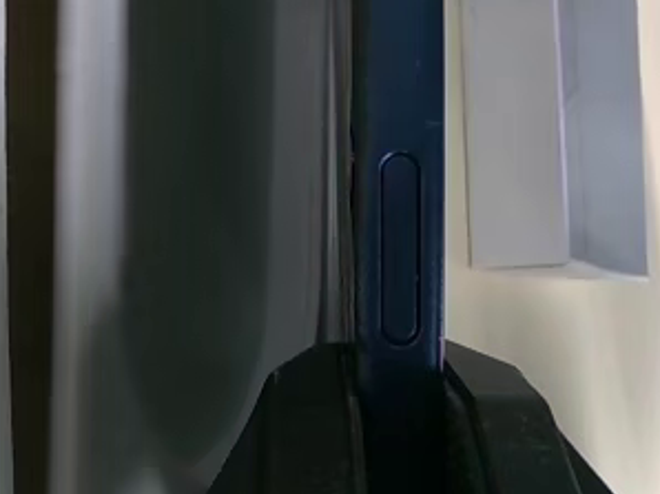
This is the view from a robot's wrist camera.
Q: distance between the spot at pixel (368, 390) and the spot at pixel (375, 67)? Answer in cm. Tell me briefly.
Around 3.0 centimeters, point to point.
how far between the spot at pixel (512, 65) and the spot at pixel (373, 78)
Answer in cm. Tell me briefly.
It's about 20.8 centimeters.
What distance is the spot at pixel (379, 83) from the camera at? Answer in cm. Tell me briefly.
8.2 centimeters from the camera.
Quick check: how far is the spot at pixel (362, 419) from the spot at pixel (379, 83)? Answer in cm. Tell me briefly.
About 3.1 centimeters.
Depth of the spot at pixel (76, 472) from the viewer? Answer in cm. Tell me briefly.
I'd say 9.6 centimeters.
